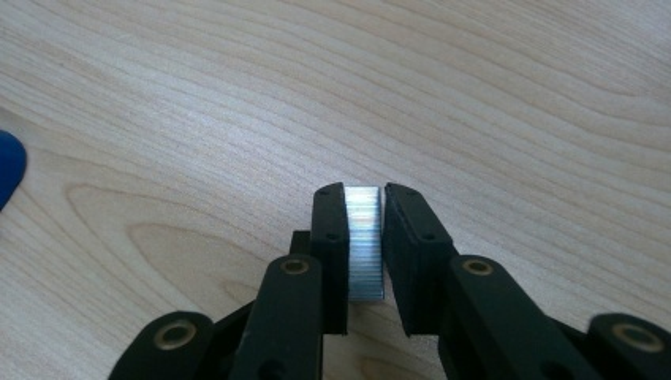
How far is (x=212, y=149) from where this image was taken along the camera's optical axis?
12.3cm

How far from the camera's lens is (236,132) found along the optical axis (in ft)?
0.409

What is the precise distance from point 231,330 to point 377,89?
0.096m

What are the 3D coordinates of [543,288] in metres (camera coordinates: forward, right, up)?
(0.109, 0.067, -0.032)

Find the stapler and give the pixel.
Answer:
(8, 167)

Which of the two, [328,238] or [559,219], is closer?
[328,238]

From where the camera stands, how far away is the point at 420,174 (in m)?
0.119

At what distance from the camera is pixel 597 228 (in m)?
0.113

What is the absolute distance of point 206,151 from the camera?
123 millimetres

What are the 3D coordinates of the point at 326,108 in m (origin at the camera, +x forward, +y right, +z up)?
(0.126, -0.003, 0.030)

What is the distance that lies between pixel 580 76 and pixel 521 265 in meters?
0.075

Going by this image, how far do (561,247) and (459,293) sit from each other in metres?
0.071

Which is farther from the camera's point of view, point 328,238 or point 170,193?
point 170,193

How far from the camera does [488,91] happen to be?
12.6 centimetres

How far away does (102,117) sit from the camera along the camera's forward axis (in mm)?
127

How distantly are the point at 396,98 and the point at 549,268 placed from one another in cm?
7.7

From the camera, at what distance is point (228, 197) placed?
11.9 cm
